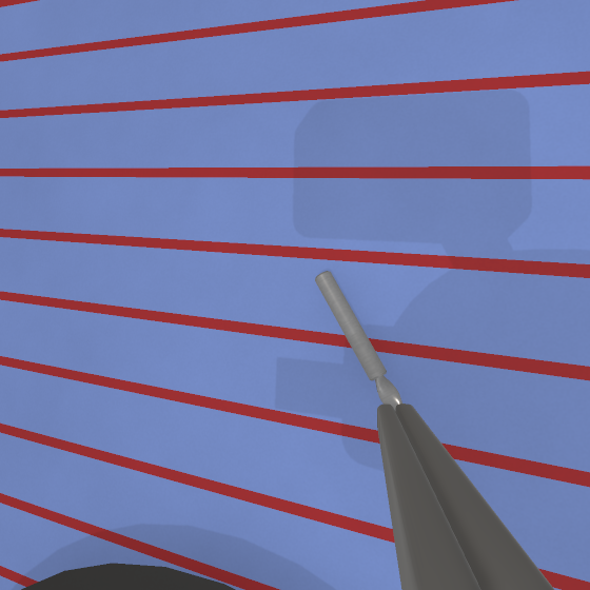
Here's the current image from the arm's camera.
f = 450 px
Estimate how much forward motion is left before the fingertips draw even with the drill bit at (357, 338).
1.5 cm
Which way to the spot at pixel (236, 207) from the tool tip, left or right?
left
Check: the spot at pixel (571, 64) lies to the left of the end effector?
nope
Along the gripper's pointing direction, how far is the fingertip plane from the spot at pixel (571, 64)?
2.6 cm
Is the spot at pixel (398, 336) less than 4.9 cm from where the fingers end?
yep
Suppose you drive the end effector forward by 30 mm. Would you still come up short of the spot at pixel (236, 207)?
yep
